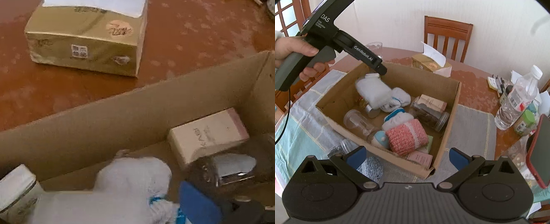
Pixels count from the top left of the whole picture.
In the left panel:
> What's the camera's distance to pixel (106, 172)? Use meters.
around 0.262 meters
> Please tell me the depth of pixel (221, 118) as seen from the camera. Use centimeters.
around 31.8 centimeters
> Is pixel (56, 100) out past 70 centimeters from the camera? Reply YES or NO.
NO
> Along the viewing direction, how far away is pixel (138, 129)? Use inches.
around 11.0 inches
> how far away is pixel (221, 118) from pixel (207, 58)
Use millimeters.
around 112 millimeters
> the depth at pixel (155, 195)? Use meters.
around 0.257 meters
